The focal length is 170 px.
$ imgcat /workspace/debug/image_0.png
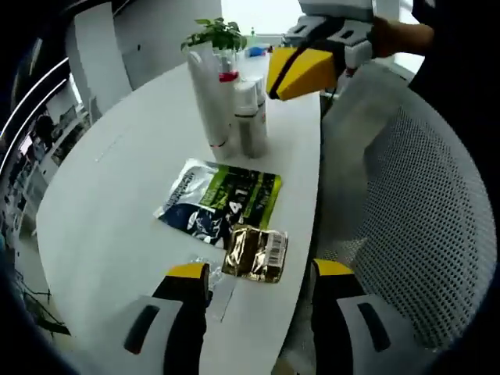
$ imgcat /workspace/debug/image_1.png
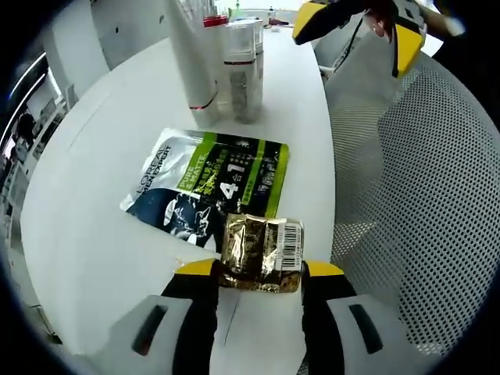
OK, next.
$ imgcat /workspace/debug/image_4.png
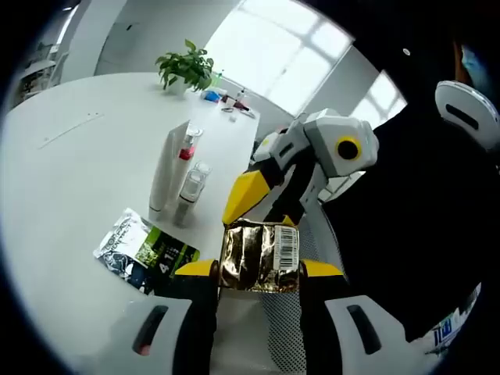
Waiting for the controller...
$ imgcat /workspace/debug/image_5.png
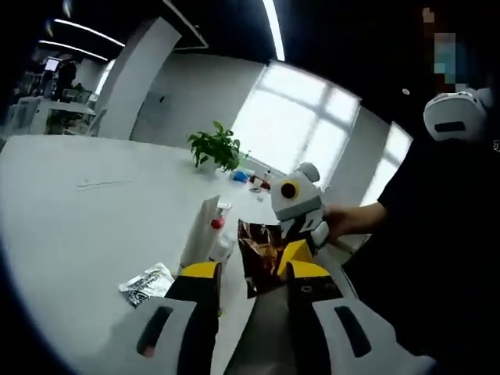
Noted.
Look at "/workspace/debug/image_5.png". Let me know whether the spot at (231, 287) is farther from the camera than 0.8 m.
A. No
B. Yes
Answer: A
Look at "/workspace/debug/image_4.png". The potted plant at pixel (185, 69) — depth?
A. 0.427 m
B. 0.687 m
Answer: B
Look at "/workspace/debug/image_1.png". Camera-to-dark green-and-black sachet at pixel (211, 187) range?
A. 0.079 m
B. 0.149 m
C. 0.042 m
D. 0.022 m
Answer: B
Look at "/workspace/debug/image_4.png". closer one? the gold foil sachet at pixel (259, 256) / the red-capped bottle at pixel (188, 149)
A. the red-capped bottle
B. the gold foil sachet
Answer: B
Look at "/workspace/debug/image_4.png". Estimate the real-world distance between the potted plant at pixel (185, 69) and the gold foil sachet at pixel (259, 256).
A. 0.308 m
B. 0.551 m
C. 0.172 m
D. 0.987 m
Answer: D
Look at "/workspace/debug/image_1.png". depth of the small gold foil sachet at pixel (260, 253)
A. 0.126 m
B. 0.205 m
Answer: A
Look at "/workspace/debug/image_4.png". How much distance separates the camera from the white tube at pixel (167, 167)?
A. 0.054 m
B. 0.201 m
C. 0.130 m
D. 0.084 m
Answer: B
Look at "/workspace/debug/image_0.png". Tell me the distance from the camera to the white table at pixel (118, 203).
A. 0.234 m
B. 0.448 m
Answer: A
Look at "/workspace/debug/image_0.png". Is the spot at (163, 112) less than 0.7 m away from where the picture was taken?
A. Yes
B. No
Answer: A
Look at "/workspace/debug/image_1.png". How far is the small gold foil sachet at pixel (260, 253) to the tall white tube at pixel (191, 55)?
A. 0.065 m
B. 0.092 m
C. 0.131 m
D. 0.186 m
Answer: D
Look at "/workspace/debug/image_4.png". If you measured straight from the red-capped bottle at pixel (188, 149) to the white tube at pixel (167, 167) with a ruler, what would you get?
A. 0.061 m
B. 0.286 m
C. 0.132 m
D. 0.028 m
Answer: A
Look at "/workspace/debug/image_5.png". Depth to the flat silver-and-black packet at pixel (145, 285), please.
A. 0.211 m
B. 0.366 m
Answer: A
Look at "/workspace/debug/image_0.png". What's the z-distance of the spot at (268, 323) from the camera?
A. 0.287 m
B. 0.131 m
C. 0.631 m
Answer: B
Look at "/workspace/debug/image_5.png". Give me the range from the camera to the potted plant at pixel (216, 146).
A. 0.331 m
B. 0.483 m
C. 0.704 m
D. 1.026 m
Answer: D
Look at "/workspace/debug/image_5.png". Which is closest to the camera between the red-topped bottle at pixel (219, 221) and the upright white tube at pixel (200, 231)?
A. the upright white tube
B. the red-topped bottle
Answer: A
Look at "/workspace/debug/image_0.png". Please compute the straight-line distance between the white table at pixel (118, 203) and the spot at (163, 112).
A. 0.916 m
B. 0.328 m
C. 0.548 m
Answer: B
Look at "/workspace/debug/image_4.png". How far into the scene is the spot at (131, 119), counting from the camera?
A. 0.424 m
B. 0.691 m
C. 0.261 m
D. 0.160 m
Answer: A
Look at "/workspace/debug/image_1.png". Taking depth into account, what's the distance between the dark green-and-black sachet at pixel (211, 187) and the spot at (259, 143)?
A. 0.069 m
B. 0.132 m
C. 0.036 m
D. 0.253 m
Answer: A
